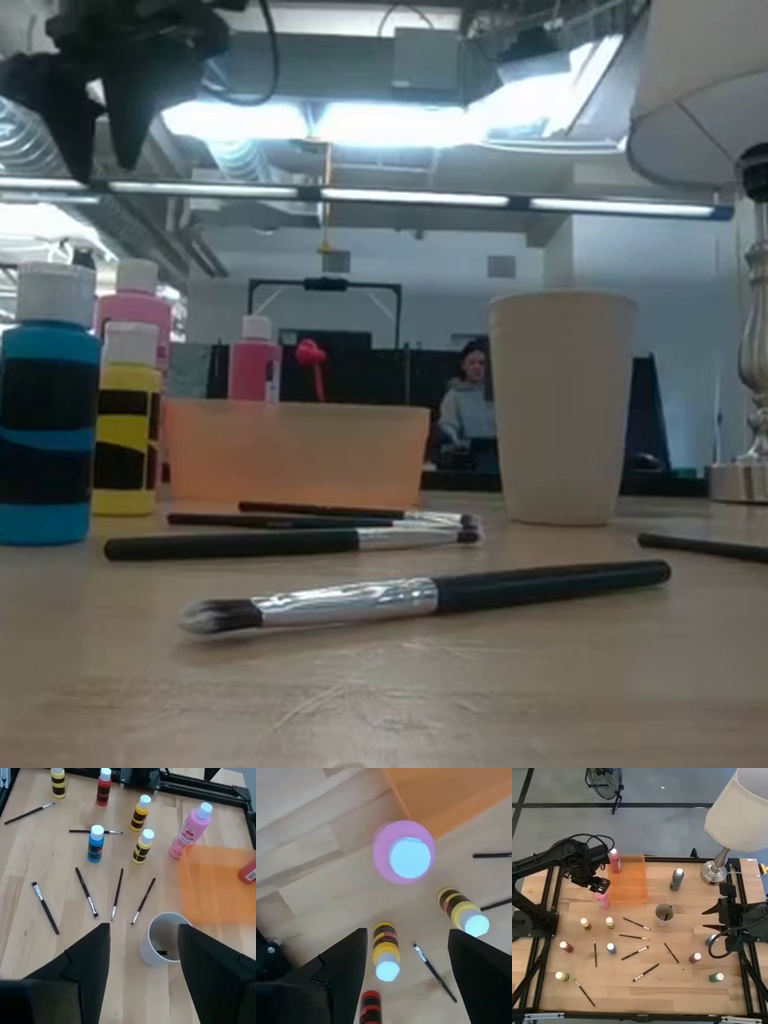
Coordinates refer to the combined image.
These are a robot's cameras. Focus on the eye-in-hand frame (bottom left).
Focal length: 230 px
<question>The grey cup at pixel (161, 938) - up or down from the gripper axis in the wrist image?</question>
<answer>down</answer>
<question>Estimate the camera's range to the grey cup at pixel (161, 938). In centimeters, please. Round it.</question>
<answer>48</answer>
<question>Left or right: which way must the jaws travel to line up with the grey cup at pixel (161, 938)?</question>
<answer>right</answer>
